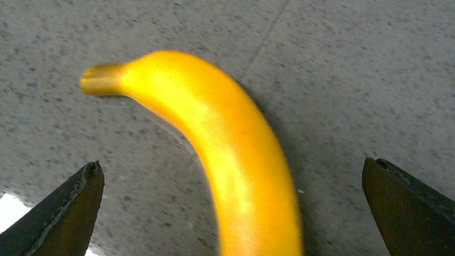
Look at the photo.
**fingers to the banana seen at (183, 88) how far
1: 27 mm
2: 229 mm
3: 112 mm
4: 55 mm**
4

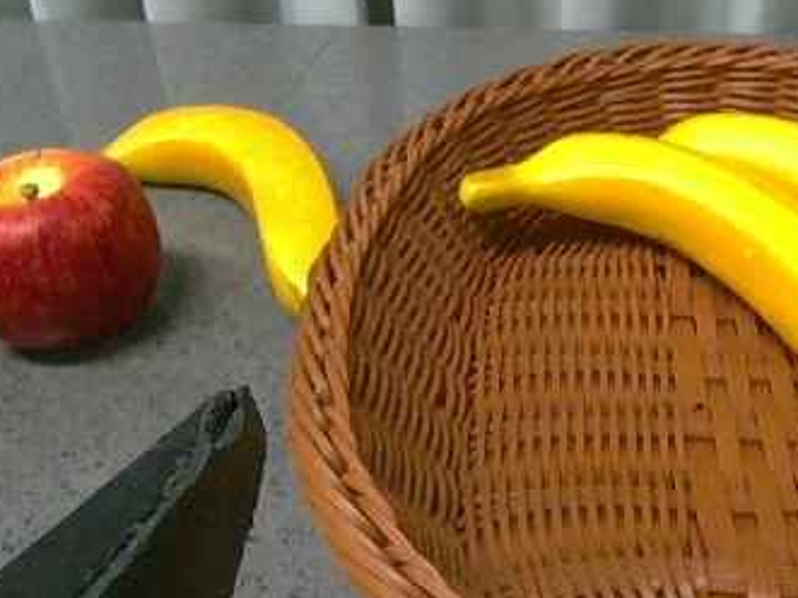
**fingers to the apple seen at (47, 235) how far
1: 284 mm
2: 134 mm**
1

